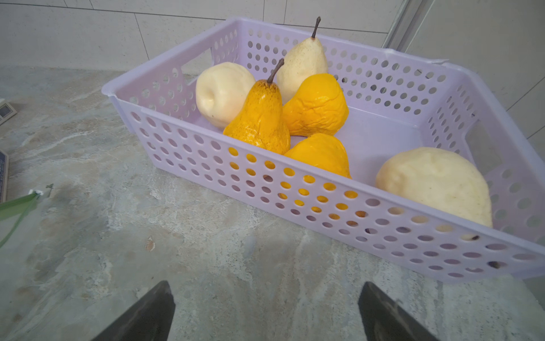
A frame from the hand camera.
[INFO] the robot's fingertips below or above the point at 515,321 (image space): above
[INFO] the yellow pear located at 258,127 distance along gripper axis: 4.4 inches
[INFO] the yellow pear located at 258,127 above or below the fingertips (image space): above
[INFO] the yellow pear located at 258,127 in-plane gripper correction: 0.3 inches to the left, 2.0 inches up
